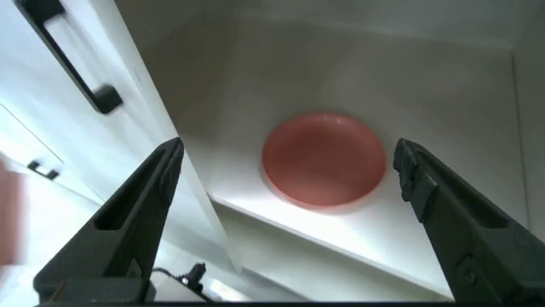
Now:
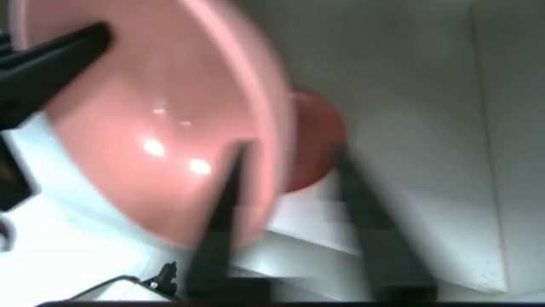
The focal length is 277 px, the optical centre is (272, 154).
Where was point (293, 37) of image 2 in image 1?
[339, 66]
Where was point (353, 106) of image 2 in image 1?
[393, 133]
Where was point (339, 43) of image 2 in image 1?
[382, 76]
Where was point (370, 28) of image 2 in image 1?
[413, 65]
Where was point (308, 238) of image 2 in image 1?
[345, 247]
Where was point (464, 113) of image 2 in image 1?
[499, 151]
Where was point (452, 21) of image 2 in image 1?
[492, 65]
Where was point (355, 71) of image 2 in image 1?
[396, 102]
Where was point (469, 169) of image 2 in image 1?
[502, 202]
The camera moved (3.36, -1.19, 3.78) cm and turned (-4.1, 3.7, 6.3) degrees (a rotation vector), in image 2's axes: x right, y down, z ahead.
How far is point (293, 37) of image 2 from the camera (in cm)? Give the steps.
Same point in image 1: (339, 66)
Lens distortion: small
With the camera's turn undone = (339, 66) rotated by (4.1, -3.7, -6.3) degrees = (311, 39)
Parallax in x = 311 - 293 = 18 px
Pixels from centre = 311 - 272 = 39 px
Depth = (focal length * move right - pixels from centre * move ahead) / parallax = (277 * 3.36 - 39 * 3.78) / 18 = (930.72 - 147.42) / 18 = 783.3 / 18 = 43.5 cm
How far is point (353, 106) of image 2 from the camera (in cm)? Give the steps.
Same point in image 1: (393, 133)
Lens distortion: small
With the camera's turn undone = (393, 133) rotated by (4.1, -3.7, -6.3) degrees = (369, 102)
Parallax in x = 369 - 353 = 16 px
Pixels from centre = 369 - 272 = 97 px
Depth = (focal length * move right - pixels from centre * move ahead) / parallax = (277 * 3.36 - 97 * 3.78) / 16 = (930.72 - 366.66) / 16 = 564.06 / 16 = 35.3 cm
